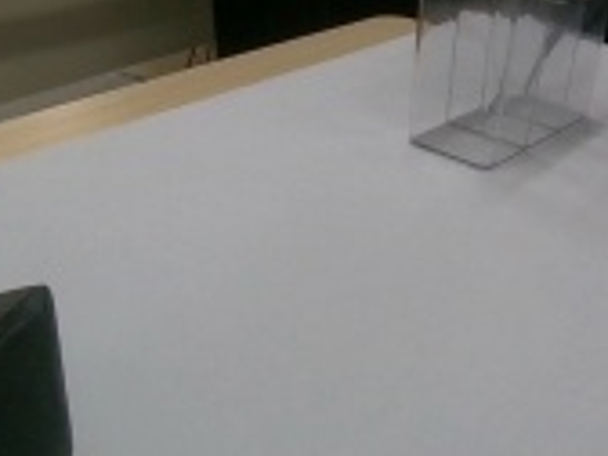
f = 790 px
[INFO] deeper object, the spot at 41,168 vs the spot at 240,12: The spot at 240,12.
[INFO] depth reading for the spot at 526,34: 414 millimeters.
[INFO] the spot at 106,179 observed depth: 427 millimeters.
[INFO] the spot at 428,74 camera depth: 442 millimeters.
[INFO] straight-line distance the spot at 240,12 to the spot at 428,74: 1163 millimeters.
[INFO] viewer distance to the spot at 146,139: 471 millimeters.
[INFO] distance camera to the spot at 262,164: 444 millimeters.
